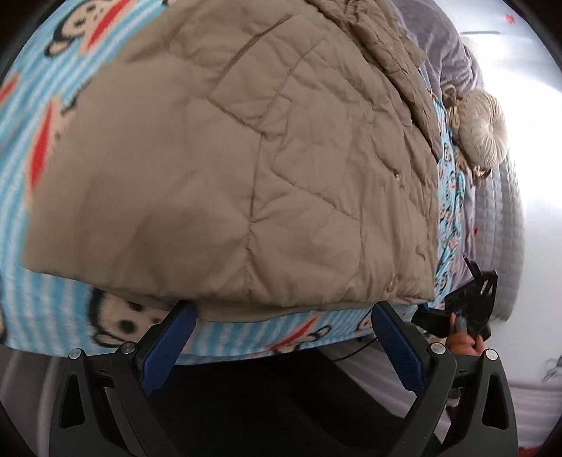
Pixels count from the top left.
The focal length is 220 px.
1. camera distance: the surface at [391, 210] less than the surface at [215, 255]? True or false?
False
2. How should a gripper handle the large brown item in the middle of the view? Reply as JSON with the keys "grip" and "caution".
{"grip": "pinch a loose edge or fold gently", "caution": "it is soft and floppy, so lift slowly and avoid dragging the cloth beneath it"}
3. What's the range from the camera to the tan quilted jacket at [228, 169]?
4 inches
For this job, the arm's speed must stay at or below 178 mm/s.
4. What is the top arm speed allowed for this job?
178 mm/s
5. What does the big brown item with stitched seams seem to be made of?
Quilted, padded fabric
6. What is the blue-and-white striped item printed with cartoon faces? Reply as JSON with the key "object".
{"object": "patterned cloth"}
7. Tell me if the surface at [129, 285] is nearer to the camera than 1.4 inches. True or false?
False
